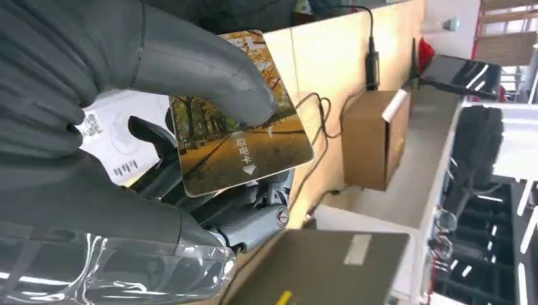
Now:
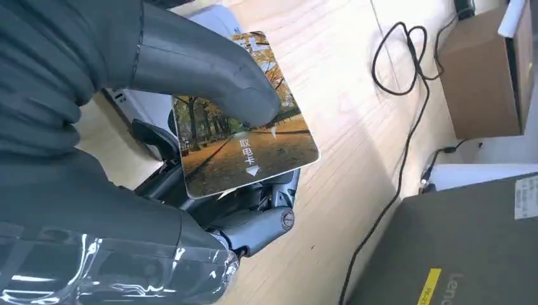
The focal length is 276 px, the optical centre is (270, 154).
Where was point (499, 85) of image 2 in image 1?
[376, 153]
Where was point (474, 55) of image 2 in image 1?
[365, 126]
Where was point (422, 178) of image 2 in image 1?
[307, 214]
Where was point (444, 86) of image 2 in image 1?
[342, 141]
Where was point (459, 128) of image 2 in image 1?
[347, 175]
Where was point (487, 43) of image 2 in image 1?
[375, 120]
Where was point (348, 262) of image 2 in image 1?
[230, 277]
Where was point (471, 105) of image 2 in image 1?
[357, 161]
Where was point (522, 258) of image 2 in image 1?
[335, 292]
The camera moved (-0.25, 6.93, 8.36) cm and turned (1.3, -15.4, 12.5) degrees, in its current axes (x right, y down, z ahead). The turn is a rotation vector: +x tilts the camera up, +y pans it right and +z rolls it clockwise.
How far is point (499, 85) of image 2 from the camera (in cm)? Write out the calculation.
In image 1: (376, 153)
Lens distortion: small
With the camera's turn undone = (376, 153) rotated by (-1.3, 15.4, -12.5) degrees = (470, 124)
Disparity in y = 124 - 85 = 39 px
Pixels from centre = 124 - 154 = -30 px
Depth = (focal length * move down - pixels from centre * move ahead) / disparity = (276 * 6.93 - (-30) * 8.36) / 39 = (1912.68 - (-250.8)) / 39 = 2163.48 / 39 = 55.5 cm
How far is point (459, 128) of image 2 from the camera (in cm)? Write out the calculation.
In image 1: (347, 175)
Lens distortion: small
With the camera's turn undone = (347, 175) rotated by (-1.3, 15.4, -12.5) degrees = (439, 156)
Disparity in y = 156 - 128 = 28 px
Pixels from centre = 156 - 154 = 2 px
Depth = (focal length * move down - pixels from centre * move ahead) / disparity = (276 * 6.93 - 2 * 8.36) / 28 = (1912.68 - 16.72) / 28 = 1895.96 / 28 = 67.7 cm
